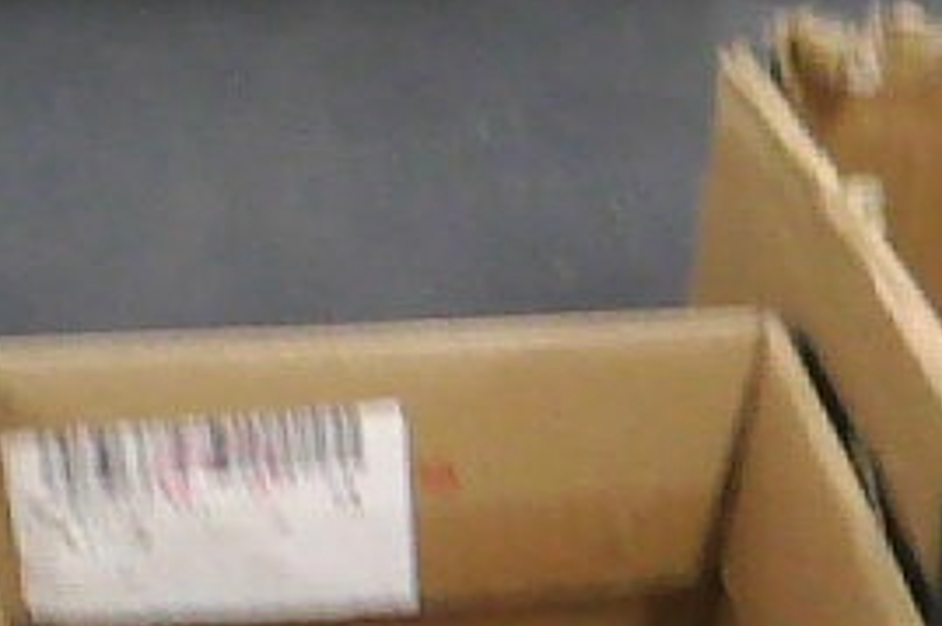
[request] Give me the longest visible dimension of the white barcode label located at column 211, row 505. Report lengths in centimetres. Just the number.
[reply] 9.7
